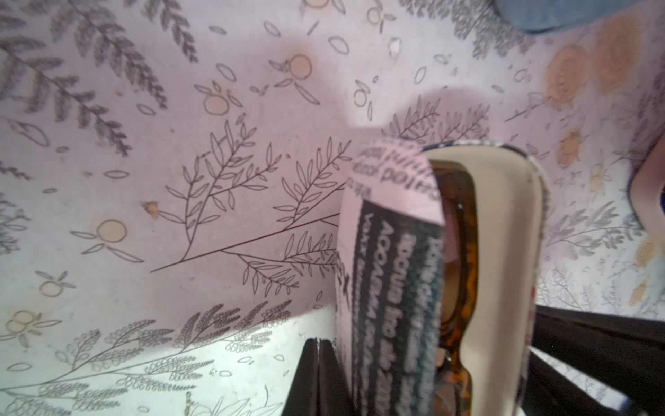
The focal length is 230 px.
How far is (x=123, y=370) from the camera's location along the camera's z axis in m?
0.094

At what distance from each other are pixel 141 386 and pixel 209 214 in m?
0.075

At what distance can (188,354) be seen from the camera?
0.329ft

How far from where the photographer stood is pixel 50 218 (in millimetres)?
77

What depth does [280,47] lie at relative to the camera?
85mm

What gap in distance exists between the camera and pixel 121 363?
0.306 ft

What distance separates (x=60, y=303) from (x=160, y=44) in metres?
0.092

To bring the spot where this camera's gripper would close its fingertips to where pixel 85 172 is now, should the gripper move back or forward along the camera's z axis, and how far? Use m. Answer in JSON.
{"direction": "back", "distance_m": 0.018}

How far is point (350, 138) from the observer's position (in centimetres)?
9.9

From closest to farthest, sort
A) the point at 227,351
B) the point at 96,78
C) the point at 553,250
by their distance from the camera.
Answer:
the point at 96,78 < the point at 227,351 < the point at 553,250

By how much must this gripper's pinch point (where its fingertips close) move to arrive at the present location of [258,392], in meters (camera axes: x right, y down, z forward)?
(-0.032, 0.031, 0.019)

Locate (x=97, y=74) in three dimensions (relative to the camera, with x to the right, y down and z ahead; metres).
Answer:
(-0.071, -0.041, 0.072)

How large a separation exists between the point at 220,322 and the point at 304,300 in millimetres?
37

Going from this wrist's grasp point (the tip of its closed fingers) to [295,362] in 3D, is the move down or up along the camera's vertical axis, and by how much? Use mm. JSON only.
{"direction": "down", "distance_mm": 19}

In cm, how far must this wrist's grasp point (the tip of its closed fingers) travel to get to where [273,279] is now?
3.4

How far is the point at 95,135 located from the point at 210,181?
36mm

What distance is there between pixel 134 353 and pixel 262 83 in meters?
0.112

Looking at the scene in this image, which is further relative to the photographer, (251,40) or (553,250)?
(553,250)

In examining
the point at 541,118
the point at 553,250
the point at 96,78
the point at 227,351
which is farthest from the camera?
the point at 553,250

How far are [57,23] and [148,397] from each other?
0.129 meters

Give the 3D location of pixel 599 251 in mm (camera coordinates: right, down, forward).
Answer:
(201, 24, 170)

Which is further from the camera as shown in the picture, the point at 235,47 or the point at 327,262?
the point at 327,262

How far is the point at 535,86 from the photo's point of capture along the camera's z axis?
0.396ft

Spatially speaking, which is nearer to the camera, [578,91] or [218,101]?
[218,101]

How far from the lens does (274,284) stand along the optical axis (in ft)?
0.342

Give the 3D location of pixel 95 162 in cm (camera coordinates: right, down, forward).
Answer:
(-7.6, -1.7, 7.7)

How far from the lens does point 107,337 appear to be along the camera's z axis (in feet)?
0.294
